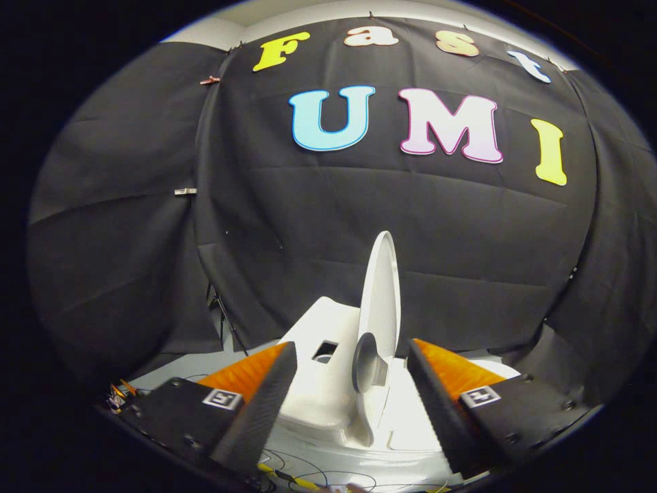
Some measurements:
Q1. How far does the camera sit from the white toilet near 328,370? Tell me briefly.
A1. 15.0 inches, roughly.

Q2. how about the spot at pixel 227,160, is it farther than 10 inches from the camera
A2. yes

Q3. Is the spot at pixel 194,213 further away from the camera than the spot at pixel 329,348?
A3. yes

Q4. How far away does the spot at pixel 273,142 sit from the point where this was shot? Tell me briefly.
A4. About 31.2 inches from the camera.

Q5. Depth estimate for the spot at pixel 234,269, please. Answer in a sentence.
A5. The spot at pixel 234,269 sits about 43.2 inches away.

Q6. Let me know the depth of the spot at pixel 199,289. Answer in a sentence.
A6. Its depth is about 40.5 inches.

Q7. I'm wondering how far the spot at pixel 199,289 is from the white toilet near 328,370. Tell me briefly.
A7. 37.6 inches

